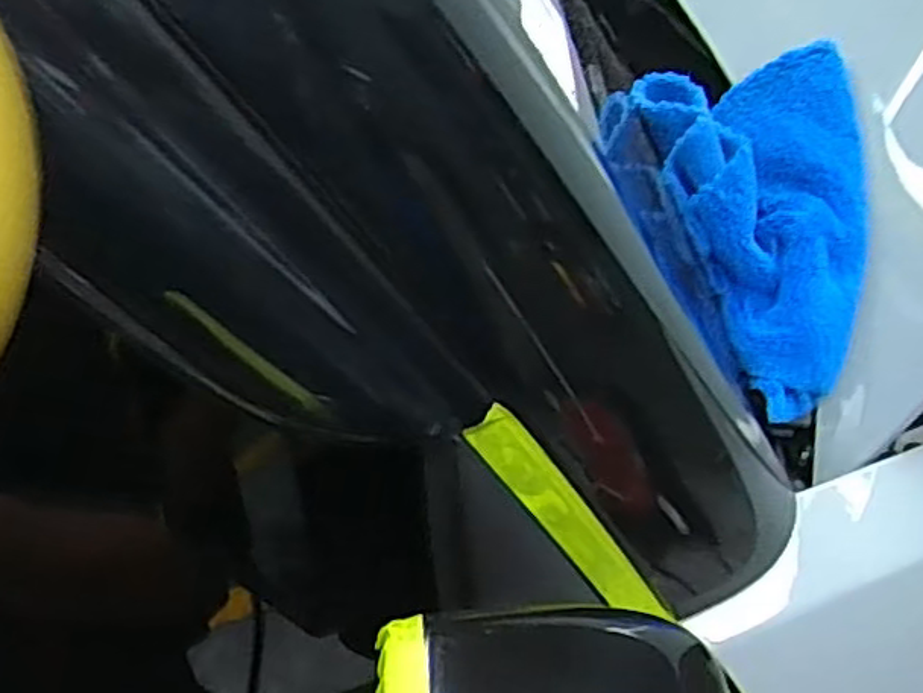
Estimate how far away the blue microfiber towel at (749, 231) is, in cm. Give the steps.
Edges: (788, 50), (788, 423)
Actual span ≈ 21.5 cm
Apparent span = 423 - 50 = 373 px
Focal length ≈ 920 px
Distance = focal length * actual span / apparent span = 920 * 21.5 / 373 = 53.0 cm
